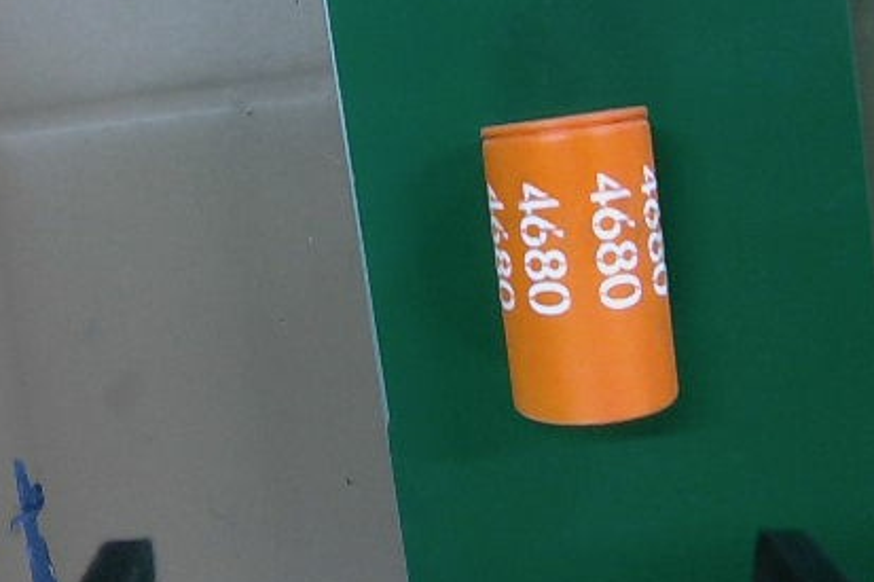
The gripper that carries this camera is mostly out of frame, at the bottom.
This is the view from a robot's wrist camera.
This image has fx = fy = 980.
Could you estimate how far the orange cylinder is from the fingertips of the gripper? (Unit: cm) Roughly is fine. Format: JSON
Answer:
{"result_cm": 11}
